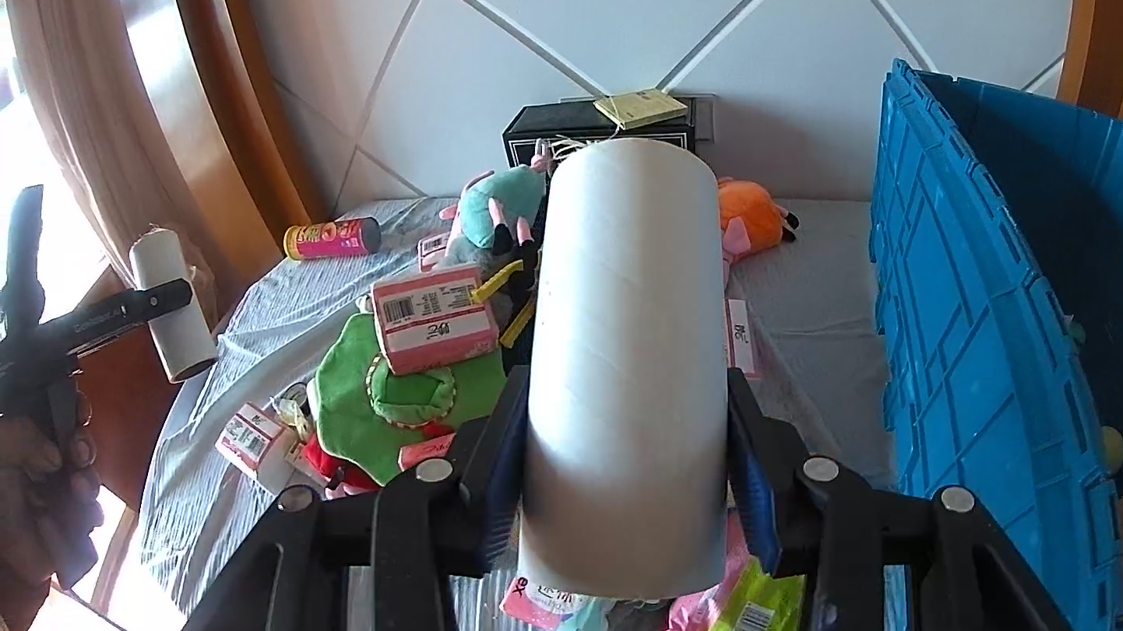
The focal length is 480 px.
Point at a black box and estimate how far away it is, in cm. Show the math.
Pixel: (551, 121)
Edge pixels: (502, 136), (695, 122)
Span in the image = √((695 − 502)² + (136 − 122)²) = 194 px
Actual span ≈ 28.4 cm
Depth = focal length × actual span ÷ span in the image = 480 × 28.4 ÷ 194 = 70.3 cm
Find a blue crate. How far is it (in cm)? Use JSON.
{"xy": [993, 233], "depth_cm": 22.7}
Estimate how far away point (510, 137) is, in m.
0.69
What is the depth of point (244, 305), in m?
0.73
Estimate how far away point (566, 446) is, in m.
0.09
